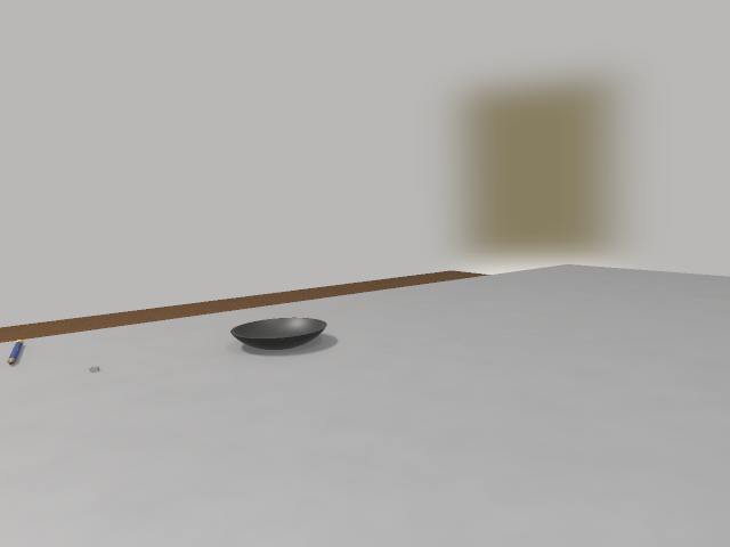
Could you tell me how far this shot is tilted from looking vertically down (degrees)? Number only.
83
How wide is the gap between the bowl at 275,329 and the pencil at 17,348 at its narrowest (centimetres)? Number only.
27.8
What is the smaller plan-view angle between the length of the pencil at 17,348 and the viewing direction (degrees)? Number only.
27
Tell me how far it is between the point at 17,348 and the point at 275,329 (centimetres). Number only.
36.0
